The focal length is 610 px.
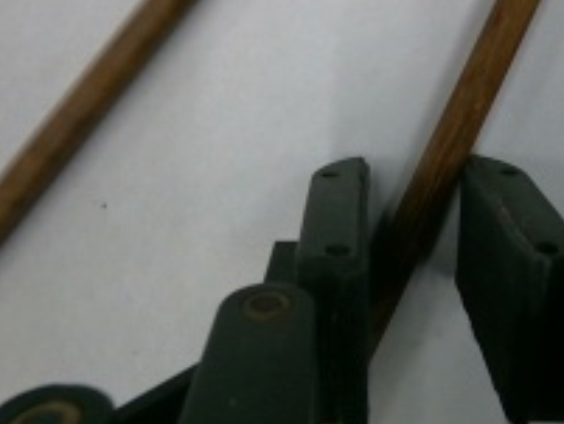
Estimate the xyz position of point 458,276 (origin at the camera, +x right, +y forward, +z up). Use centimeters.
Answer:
(3.0, 10.2, -1.1)

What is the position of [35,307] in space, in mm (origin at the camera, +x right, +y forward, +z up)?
(-46, 125, -18)

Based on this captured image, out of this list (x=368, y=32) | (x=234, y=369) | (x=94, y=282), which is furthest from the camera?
(x=94, y=282)

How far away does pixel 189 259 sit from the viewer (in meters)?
0.117

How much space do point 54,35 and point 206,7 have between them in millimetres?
27

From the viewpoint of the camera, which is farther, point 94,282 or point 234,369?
point 94,282

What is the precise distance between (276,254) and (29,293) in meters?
0.058

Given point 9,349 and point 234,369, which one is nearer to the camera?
point 234,369

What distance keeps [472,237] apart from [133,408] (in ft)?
0.162

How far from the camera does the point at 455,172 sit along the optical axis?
4.15 inches

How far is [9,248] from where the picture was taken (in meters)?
0.122

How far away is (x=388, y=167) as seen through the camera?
4.21 inches

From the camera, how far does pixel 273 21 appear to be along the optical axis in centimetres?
10.2

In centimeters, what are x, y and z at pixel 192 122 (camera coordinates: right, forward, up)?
(-1.5, 11.0, 1.6)

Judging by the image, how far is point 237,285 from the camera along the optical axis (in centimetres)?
11.8

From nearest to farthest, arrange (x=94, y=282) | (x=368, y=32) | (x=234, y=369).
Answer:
(x=234, y=369) < (x=368, y=32) < (x=94, y=282)

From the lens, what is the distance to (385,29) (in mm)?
100

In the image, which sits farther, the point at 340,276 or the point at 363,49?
the point at 363,49

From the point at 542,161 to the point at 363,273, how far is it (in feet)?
0.171

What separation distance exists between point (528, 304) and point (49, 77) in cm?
8.8

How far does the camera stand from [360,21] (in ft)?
0.329

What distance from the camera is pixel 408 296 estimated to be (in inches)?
4.47
